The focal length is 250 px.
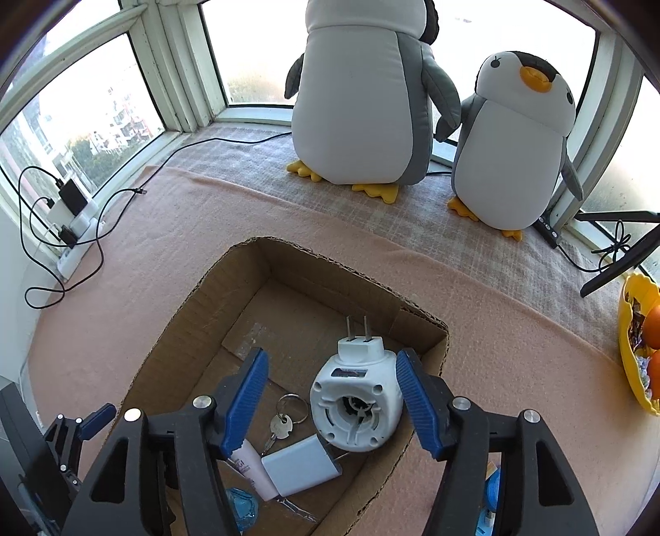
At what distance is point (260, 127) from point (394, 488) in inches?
21.94

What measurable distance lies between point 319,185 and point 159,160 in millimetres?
385

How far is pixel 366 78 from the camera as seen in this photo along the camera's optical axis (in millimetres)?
182

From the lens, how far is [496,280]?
0.23 meters

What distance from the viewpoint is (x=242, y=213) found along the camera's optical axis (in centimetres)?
29.0

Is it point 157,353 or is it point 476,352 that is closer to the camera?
point 157,353

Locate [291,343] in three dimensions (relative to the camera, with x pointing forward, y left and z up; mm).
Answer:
(206, 33, -46)

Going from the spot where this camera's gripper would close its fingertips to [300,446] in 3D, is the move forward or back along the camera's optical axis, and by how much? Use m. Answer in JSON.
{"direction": "forward", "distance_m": 0.019}

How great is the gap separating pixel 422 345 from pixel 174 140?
0.62 metres

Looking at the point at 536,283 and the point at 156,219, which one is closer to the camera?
the point at 536,283

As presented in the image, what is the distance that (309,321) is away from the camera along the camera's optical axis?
21.4 cm

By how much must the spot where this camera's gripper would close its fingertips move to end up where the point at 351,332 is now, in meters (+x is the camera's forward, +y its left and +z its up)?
(0.076, -0.015, -0.001)

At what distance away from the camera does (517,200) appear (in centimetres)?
20.7

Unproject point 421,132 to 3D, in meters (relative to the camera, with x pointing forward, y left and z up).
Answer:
(0.224, -0.096, 0.165)

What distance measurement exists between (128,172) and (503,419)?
0.64 m

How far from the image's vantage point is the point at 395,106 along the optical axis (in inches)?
7.83

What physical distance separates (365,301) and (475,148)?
0.642 feet

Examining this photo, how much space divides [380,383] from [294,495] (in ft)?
0.40

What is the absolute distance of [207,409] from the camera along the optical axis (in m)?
0.07

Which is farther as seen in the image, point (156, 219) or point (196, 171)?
point (196, 171)

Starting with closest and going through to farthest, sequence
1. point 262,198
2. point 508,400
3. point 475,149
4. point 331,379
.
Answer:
point 331,379, point 508,400, point 475,149, point 262,198

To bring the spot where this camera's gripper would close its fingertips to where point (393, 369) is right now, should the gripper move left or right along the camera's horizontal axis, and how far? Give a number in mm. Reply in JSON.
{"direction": "right", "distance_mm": 35}

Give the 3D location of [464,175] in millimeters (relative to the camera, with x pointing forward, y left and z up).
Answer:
(232, -145, 121)

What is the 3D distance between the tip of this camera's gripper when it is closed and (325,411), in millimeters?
41

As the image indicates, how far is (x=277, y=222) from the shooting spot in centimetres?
27.8

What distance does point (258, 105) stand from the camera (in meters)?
0.41

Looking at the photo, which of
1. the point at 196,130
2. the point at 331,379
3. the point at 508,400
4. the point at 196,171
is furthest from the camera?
the point at 196,130
